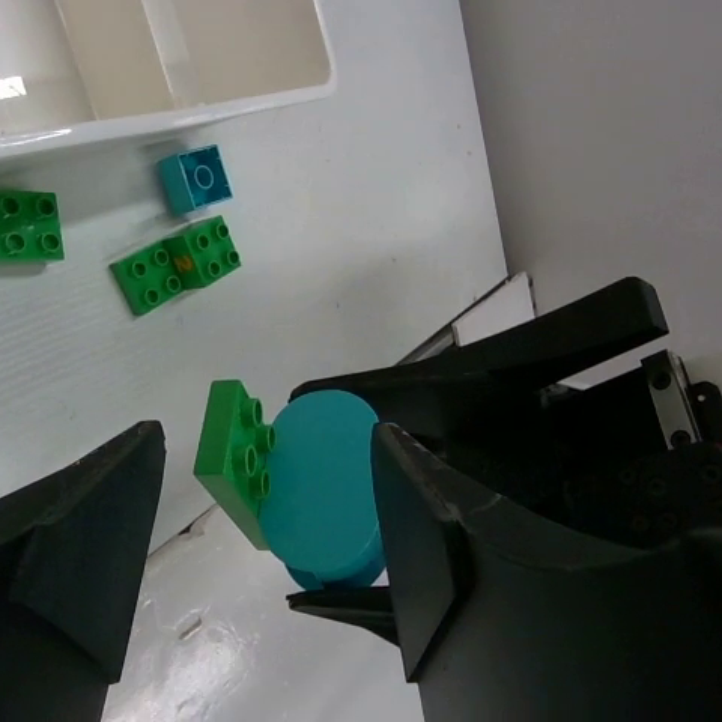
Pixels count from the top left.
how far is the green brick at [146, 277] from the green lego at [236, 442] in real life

About 17.5 cm.

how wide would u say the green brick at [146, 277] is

About 3.2 cm.

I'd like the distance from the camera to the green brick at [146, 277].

About 32.1 cm.

